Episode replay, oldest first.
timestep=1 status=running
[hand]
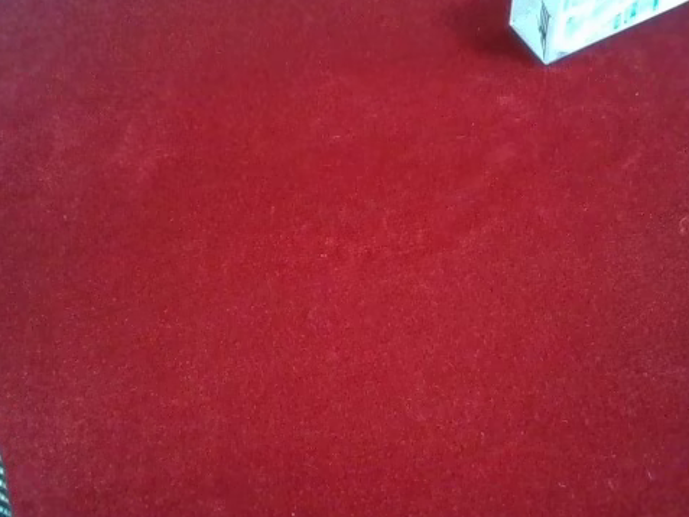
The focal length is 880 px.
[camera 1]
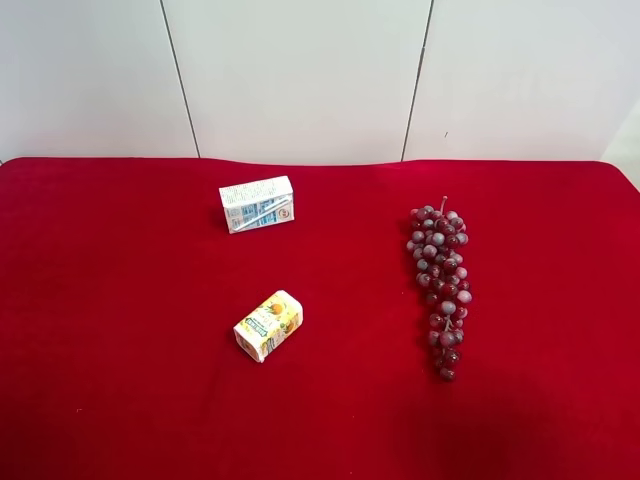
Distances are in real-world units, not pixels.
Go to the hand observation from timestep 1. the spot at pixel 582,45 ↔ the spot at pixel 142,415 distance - 13 inches
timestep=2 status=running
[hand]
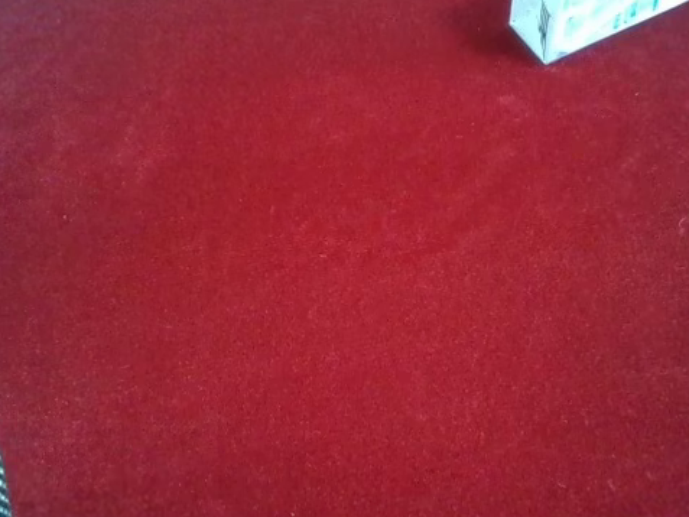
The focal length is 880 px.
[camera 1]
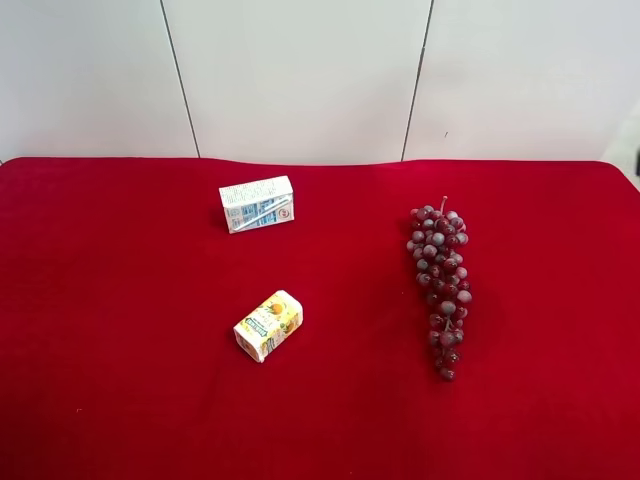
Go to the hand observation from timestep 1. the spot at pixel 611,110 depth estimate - 19 inches
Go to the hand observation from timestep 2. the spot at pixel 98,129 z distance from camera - 20 inches
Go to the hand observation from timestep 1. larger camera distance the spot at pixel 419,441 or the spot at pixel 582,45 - the spot at pixel 582,45
